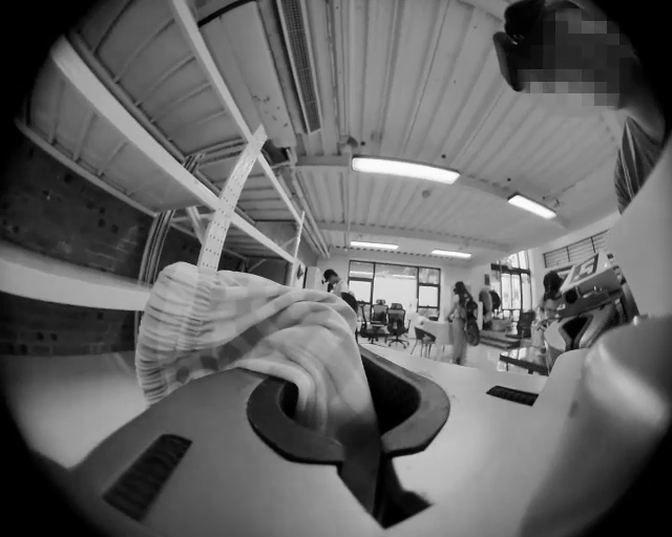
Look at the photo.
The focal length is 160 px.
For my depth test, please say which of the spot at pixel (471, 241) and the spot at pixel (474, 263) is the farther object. spot at pixel (474, 263)
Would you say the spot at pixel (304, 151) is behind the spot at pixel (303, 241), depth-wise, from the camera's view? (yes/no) No
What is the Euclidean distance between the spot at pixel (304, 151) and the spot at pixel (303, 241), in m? 2.26
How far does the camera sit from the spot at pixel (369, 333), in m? 3.38
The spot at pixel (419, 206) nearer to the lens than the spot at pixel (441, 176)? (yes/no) No
